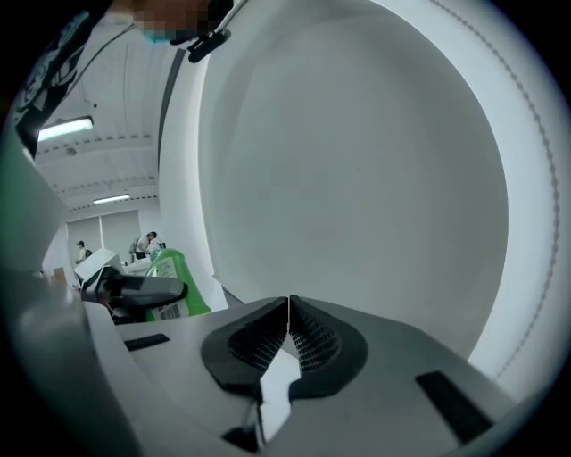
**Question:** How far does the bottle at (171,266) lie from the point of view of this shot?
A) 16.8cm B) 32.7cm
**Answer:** A

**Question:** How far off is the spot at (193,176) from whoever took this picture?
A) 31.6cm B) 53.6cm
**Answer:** B

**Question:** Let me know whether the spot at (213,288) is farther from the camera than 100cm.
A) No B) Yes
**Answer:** A

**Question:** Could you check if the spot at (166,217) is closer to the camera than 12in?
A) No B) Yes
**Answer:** A

